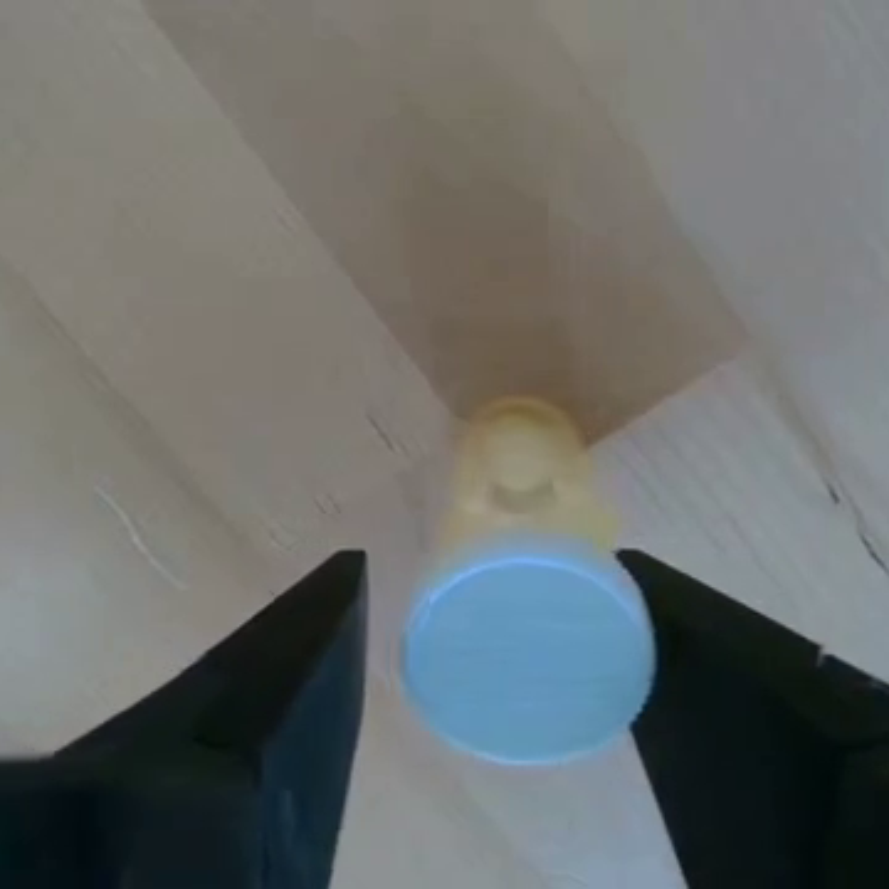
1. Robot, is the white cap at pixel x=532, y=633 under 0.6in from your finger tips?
No
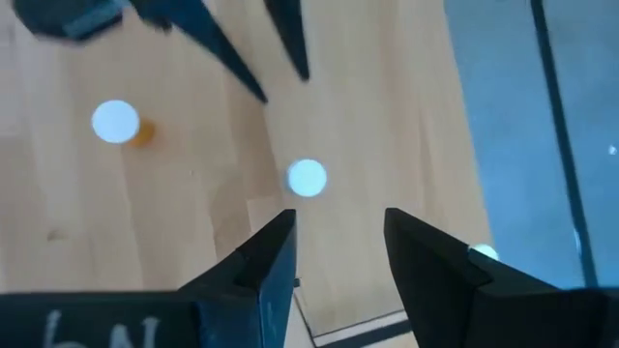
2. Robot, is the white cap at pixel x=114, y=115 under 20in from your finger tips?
Yes
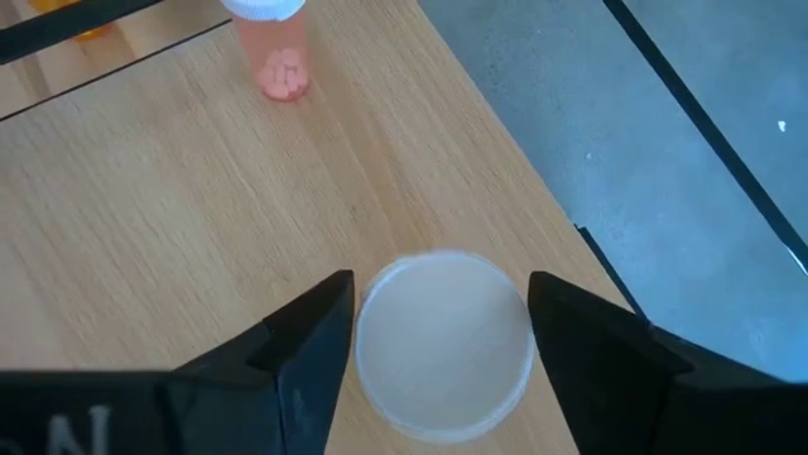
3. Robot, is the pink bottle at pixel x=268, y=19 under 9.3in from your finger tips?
Yes
